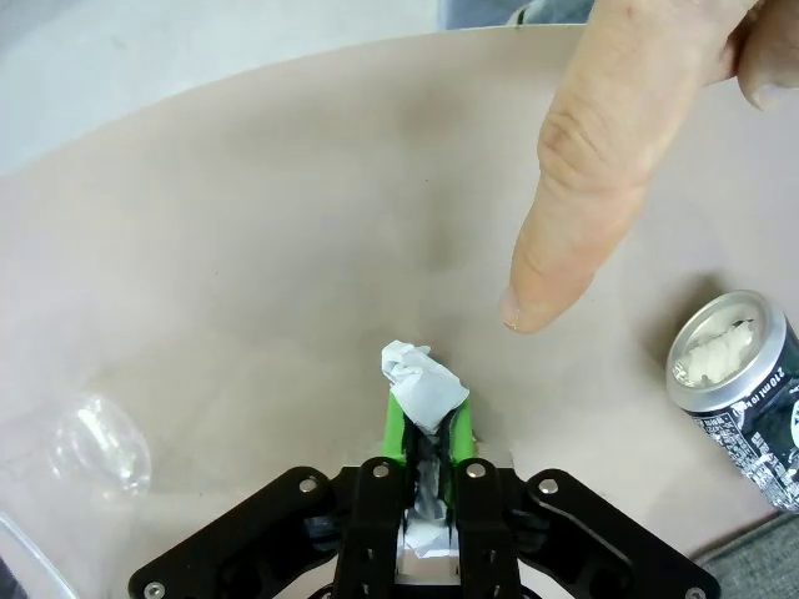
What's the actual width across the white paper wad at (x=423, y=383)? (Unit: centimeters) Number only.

1.8

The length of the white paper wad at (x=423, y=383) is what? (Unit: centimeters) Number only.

3.0

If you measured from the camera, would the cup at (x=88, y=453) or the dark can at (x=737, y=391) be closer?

dark can

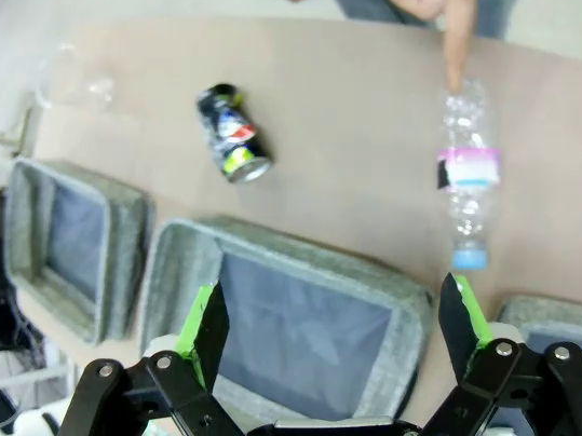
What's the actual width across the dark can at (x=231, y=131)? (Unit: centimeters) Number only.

5.5

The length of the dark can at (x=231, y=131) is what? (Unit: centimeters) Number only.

11.5

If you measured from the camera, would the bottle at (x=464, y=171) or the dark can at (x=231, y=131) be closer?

bottle

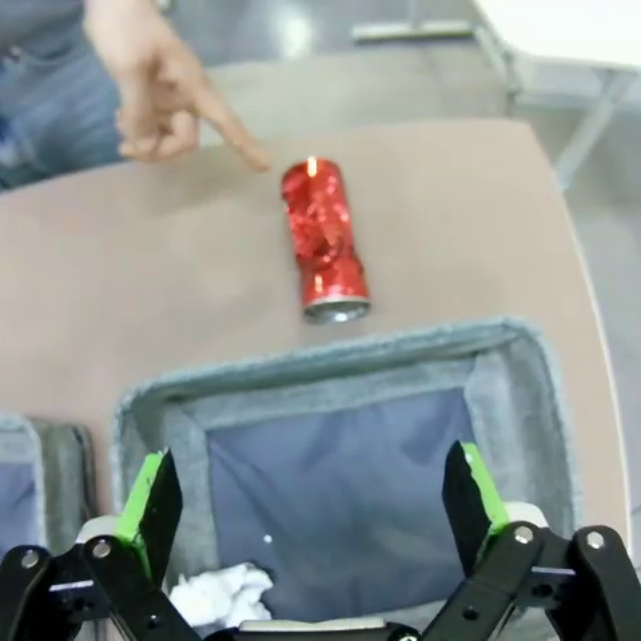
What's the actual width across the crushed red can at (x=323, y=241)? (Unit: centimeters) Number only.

4.7

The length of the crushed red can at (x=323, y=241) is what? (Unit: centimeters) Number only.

13.4

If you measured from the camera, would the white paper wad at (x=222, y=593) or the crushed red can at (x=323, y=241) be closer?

white paper wad

